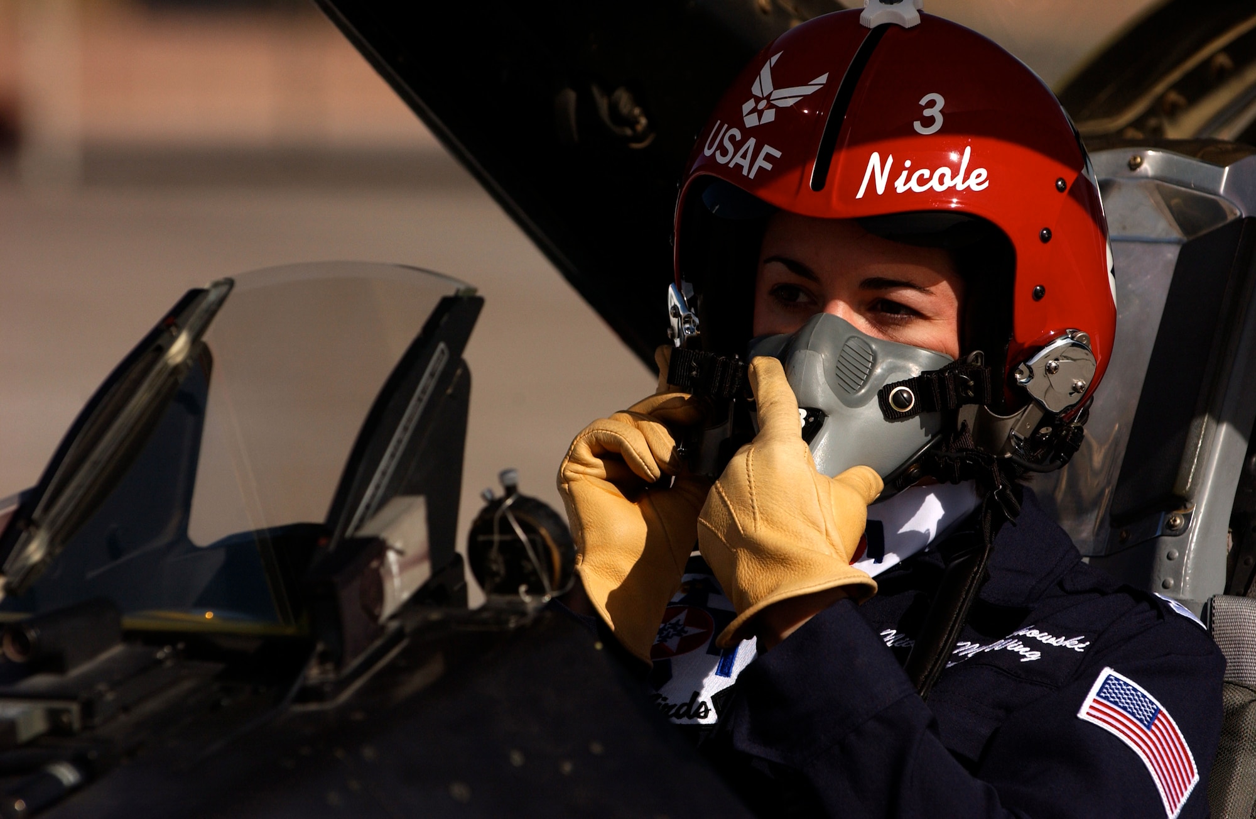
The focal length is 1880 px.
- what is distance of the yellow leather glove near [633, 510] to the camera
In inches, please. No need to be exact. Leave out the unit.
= 44
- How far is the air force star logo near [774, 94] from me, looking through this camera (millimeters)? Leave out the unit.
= 1204
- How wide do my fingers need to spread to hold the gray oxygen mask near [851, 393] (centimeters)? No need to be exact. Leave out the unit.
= 8
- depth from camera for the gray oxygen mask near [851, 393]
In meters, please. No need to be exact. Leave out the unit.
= 1.11
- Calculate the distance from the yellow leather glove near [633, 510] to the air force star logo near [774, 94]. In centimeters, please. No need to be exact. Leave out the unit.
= 29
